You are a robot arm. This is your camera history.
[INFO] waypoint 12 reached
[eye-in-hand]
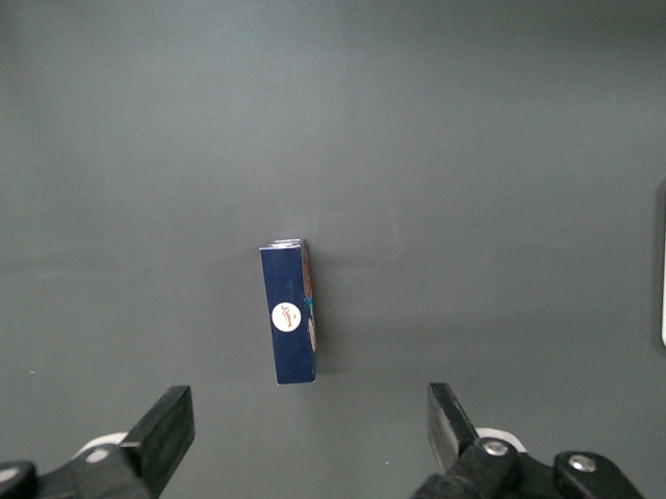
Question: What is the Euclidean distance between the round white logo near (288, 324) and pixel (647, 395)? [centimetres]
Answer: approximately 53.9cm

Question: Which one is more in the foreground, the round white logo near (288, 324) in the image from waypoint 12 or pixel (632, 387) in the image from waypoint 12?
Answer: the round white logo near (288, 324) in the image from waypoint 12

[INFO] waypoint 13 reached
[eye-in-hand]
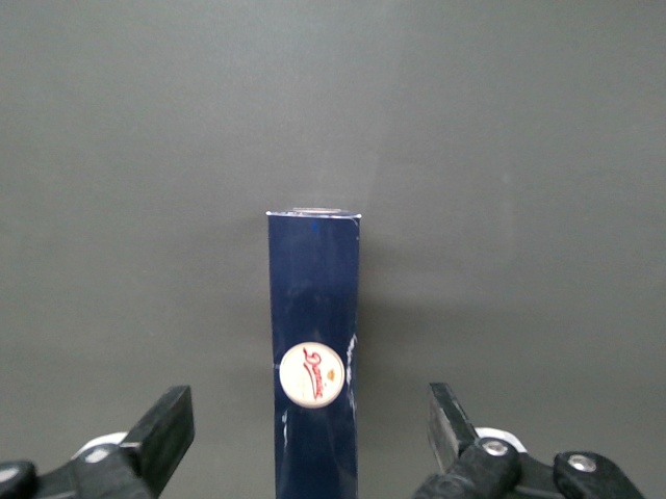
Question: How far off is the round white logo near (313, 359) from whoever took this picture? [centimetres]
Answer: approximately 20.0cm

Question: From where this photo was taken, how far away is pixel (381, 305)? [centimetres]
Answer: approximately 31.7cm

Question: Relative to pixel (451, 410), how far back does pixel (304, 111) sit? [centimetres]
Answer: approximately 17.3cm

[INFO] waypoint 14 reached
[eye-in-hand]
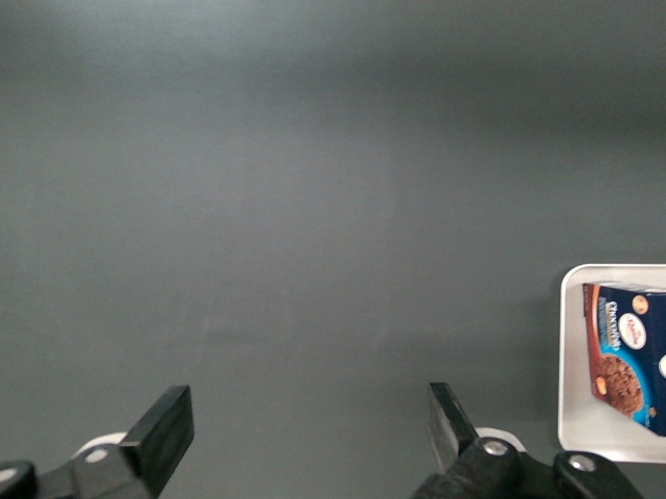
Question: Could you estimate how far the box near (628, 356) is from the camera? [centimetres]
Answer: approximately 46.1cm

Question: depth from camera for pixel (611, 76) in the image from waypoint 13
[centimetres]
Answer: approximately 29.8cm

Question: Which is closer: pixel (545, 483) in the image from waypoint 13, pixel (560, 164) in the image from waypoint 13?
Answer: pixel (545, 483) in the image from waypoint 13

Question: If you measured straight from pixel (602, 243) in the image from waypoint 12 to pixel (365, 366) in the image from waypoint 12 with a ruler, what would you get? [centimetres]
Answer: approximately 37.3cm

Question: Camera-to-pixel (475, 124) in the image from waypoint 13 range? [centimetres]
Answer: approximately 30.0cm

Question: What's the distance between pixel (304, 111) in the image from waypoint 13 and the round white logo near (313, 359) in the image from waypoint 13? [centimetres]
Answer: approximately 18.4cm

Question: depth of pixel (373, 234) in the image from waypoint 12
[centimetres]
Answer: approximately 55.4cm

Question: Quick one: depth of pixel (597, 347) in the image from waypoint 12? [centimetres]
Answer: approximately 57.6cm

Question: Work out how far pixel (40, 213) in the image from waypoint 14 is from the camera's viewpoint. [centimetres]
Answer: approximately 57.0cm

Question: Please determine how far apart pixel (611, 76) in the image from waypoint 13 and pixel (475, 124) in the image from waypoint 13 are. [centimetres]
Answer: approximately 10.7cm

